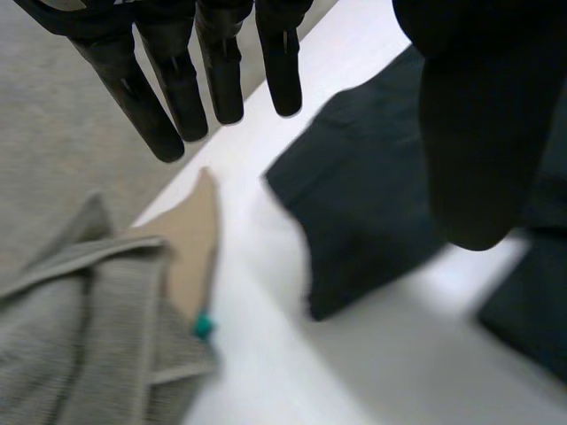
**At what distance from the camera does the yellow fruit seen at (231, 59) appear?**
I can't find the yellow fruit in this picture.

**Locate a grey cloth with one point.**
(81, 336)

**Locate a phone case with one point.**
This photo doesn't show any phone case.

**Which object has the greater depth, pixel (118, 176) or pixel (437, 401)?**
pixel (118, 176)

